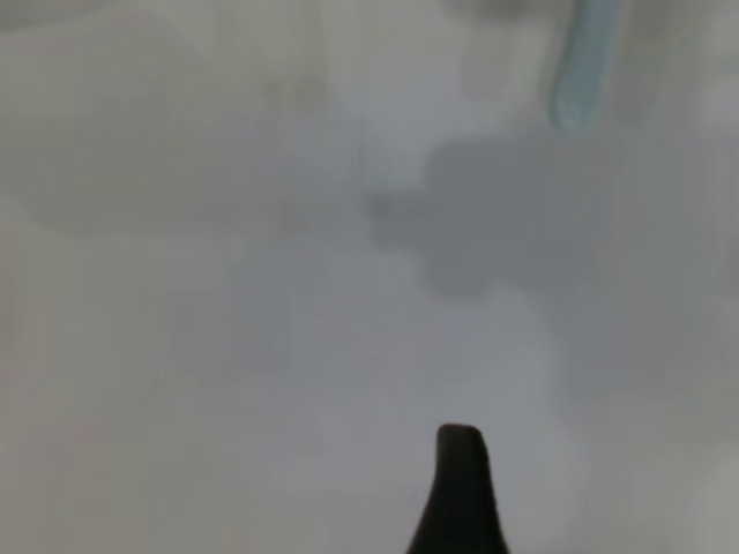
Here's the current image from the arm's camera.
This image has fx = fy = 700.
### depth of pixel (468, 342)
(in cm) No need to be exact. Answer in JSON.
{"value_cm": 31}

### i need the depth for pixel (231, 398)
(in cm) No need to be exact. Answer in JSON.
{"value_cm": 33}

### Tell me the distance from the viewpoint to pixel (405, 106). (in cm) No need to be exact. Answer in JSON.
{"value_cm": 29}

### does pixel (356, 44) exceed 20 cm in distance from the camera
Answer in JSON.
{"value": true}

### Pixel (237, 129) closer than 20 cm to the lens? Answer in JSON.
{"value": false}

